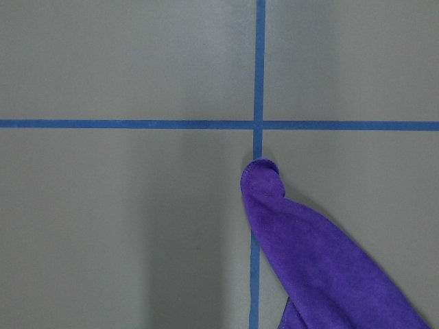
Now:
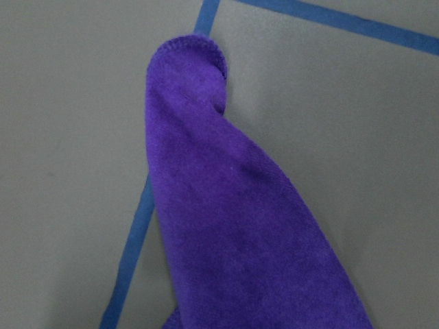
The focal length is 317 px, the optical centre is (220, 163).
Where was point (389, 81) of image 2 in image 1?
[364, 147]
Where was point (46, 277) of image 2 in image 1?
[212, 306]
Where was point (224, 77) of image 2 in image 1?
[278, 173]
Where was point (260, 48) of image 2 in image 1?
[290, 149]
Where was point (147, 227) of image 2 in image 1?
[258, 262]
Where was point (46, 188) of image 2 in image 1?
[198, 257]
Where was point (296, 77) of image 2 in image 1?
[314, 159]
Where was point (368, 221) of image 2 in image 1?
[376, 225]
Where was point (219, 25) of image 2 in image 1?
[264, 143]
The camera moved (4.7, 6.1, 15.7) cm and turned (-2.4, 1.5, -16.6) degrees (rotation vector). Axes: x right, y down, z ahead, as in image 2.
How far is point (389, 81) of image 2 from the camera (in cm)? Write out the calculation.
Match in image 1: (364, 147)
Lens distortion: small
Corrected for the turn = (364, 147) rotated by (2.4, -1.5, 16.6) degrees = (355, 174)
Shift in y = 174 - 81 = 93 px
Pixels from centre = 174 - 163 = 11 px
Depth = (focal length * move down - pixels from centre * move ahead) / shift = (317 * 6.1 - 11 * 15.7) / 93 = (1933.7 - 172.7) / 93 = 1761 / 93 = 18.9 cm
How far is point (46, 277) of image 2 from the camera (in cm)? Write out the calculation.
Match in image 1: (212, 306)
Lens distortion: small
Corrected for the turn = (212, 306) rotated by (2.4, -1.5, 16.6) degrees = (166, 282)
Shift in x = 166 - 46 = 120 px
Pixels from centre = 166 - 220 = -54 px
Depth = (focal length * move right - pixels from centre * move ahead) / shift = (317 * 4.7 - (-54) * 15.7) / 120 = (1489.9 - (-847.8)) / 120 = 2337.7 / 120 = 19.5 cm
